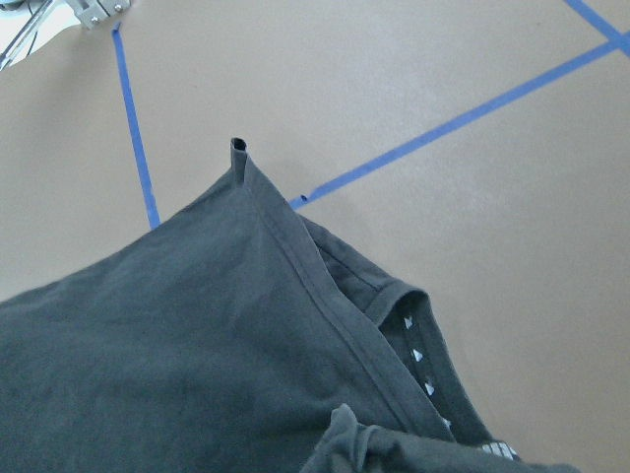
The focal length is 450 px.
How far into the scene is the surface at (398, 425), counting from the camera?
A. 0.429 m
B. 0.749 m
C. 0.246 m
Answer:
C
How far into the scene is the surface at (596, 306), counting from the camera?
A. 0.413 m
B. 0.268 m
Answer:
B
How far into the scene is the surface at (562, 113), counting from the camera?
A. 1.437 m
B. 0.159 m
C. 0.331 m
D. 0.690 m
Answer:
C
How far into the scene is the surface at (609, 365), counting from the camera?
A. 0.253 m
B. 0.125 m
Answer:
A
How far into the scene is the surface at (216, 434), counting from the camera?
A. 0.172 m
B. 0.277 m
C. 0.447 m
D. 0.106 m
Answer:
B
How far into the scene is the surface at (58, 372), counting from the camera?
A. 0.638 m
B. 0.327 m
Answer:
B
